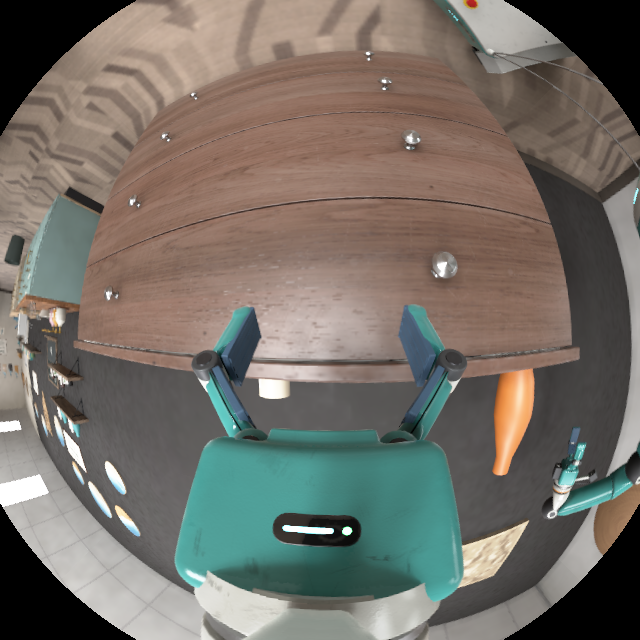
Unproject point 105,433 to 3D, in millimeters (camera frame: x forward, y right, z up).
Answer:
(876, -1491, -789)

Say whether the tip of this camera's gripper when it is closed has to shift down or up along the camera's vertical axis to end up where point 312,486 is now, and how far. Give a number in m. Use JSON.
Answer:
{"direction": "down", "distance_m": 0.037}

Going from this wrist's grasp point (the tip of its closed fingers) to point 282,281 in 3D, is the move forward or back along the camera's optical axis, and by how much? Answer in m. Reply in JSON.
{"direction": "forward", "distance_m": 0.147}

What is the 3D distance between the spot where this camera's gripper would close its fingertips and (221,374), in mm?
71

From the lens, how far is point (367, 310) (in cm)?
26.2

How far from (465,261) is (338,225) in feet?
0.591

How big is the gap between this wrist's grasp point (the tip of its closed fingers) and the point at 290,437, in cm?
8.6

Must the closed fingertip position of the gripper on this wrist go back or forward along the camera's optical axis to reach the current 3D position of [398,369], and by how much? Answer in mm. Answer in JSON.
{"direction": "forward", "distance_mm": 102}

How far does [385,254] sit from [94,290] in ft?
2.289

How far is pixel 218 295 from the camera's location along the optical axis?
29.7cm

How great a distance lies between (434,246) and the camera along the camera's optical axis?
0.841 feet

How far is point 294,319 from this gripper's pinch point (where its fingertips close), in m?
0.144

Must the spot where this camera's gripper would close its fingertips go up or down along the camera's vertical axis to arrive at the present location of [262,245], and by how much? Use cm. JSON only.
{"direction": "up", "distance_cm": 10.7}

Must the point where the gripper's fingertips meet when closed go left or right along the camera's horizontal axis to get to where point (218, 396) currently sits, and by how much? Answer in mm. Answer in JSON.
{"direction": "left", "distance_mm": 49}

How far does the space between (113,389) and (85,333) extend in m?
0.862

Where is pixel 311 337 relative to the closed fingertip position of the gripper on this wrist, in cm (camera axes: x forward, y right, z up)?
(13.3, -1.6, -1.9)

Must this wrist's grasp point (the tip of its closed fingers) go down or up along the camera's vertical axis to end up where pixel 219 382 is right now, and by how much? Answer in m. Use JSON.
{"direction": "down", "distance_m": 0.025}

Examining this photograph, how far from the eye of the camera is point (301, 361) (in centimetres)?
28.4

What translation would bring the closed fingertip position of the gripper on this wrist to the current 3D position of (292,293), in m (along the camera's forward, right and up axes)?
(0.143, -0.040, 0.036)

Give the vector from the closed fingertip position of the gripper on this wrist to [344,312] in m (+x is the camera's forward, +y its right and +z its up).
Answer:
(0.130, 0.024, 0.011)
